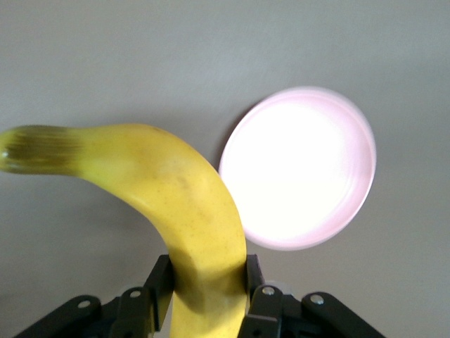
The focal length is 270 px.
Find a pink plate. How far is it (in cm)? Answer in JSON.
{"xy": [299, 170], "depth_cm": 34.6}
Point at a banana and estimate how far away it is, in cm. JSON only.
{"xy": [176, 204], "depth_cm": 11.3}
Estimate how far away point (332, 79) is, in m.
0.330
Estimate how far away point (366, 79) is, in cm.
33.6
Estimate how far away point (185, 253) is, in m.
0.122
